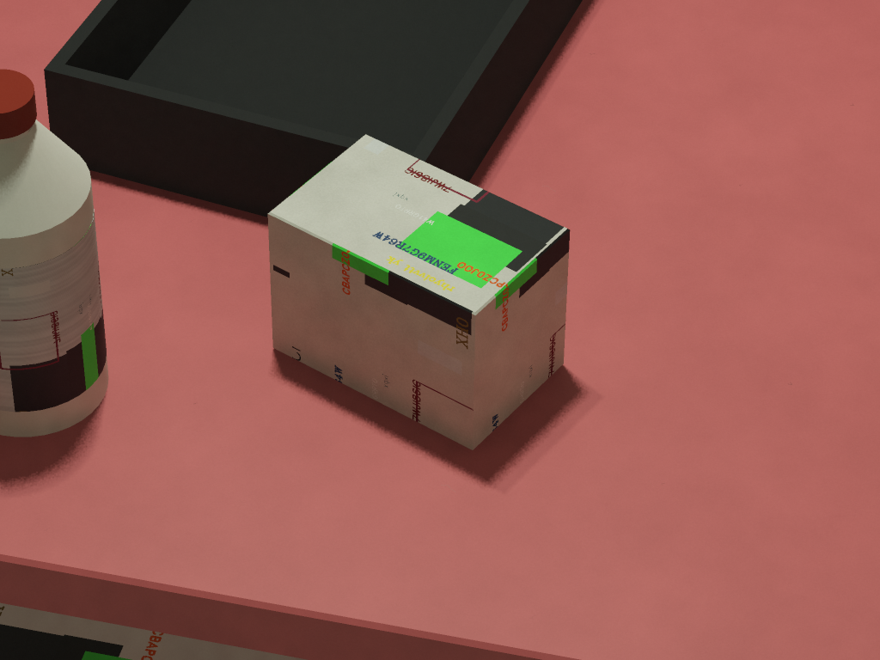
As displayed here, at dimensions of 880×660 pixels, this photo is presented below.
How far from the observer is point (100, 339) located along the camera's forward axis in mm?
1300

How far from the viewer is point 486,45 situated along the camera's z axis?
142.3 cm

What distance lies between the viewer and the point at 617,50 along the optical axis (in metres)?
1.51

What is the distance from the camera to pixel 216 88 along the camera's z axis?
1.48 metres

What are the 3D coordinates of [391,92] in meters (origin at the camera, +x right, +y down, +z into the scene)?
(-0.024, -0.117, 1.480)

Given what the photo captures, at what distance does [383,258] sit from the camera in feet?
4.16

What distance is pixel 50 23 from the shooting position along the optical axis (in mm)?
1525

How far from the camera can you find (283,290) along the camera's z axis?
131.5 centimetres

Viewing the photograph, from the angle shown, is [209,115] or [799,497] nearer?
[799,497]

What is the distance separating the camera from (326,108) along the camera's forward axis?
1470 millimetres

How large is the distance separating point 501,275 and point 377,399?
93 millimetres

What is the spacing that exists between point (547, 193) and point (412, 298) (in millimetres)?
183

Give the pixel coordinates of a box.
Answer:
(418, 290)

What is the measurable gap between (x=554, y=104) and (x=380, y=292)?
240 mm

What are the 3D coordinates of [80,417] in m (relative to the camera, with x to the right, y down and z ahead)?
(-0.156, 0.038, 1.307)

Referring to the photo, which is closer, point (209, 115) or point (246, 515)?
point (246, 515)

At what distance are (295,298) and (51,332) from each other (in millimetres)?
111

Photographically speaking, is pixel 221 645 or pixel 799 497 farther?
pixel 221 645
